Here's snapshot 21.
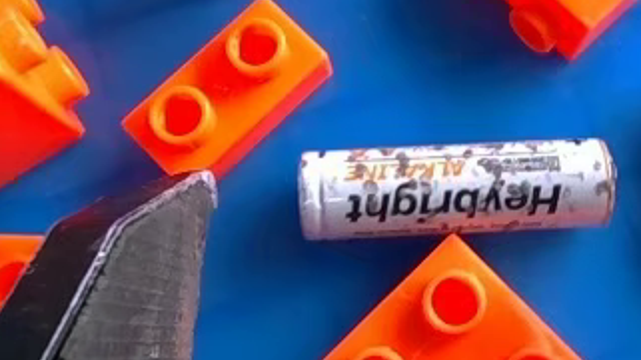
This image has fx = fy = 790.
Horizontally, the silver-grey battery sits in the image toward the right.
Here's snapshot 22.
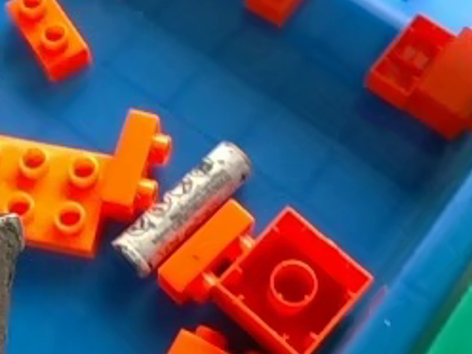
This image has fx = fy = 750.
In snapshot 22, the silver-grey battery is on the left.
